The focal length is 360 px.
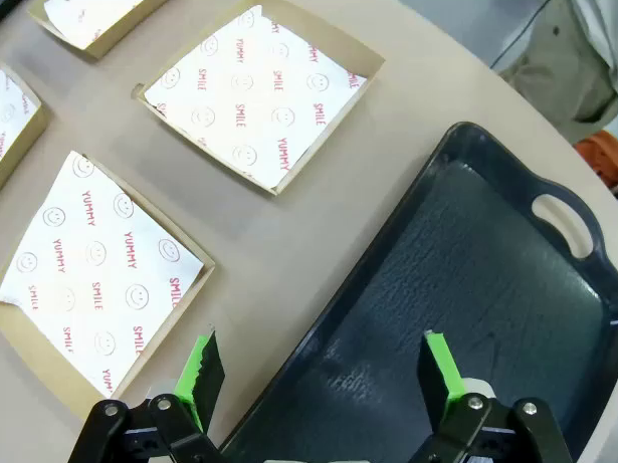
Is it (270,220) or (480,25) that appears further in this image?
(480,25)

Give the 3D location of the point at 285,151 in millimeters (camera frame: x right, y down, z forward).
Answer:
(-17, -60, 266)

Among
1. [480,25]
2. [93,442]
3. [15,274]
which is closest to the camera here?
[93,442]

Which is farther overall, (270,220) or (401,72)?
(401,72)

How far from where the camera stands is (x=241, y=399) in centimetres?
22.9

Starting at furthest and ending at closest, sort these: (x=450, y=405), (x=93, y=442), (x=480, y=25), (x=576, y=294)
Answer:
(x=480, y=25) > (x=576, y=294) > (x=450, y=405) > (x=93, y=442)

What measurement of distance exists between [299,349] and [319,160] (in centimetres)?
13.7

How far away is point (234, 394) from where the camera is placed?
22.9cm

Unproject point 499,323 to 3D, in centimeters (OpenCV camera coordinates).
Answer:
(15.2, 7.3, 25.7)

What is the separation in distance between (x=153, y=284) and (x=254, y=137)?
0.428 ft

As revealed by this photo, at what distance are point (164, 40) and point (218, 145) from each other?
0.12 m

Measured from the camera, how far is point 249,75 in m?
0.28

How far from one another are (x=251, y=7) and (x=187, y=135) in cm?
13.2

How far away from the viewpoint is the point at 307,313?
0.807 ft

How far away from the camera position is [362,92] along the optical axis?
27.1cm

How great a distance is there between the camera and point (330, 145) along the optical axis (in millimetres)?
273

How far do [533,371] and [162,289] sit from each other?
0.994 ft

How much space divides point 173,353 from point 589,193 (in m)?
0.41

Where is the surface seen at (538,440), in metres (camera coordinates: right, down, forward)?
(0.057, 0.051, 0.067)

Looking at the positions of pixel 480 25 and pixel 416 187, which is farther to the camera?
pixel 480 25

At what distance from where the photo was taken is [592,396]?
246 millimetres

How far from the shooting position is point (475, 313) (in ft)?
0.84

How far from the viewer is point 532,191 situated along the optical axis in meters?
0.27
